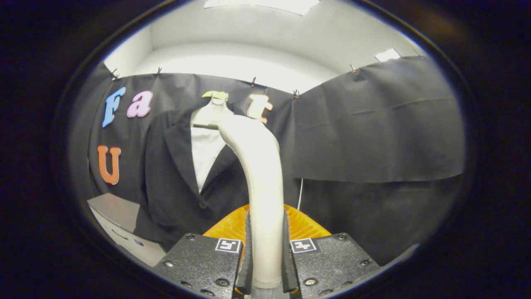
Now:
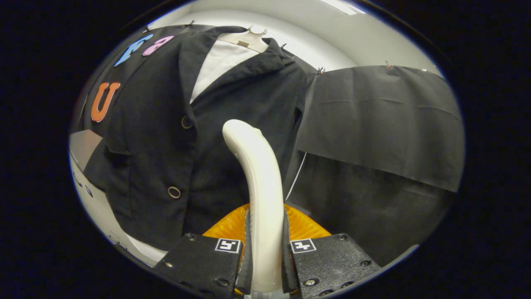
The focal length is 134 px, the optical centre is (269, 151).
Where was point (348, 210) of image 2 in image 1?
[349, 219]
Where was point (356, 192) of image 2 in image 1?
[351, 204]
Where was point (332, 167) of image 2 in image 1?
[326, 186]
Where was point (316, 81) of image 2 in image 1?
[294, 106]
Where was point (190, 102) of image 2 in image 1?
[199, 192]
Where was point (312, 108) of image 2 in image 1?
[297, 136]
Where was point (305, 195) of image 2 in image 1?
[312, 213]
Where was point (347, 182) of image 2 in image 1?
[341, 197]
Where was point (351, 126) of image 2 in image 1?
[332, 148]
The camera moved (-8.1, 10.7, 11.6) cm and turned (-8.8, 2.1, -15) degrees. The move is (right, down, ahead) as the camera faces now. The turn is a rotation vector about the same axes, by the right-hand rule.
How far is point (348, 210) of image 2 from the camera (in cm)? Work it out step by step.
In image 1: (349, 219)
Lens distortion: too large to triangulate
Depth ≈ 49.3 cm
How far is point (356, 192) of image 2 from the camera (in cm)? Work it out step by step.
In image 1: (351, 204)
Lens distortion: too large to triangulate
Depth ≈ 49.2 cm
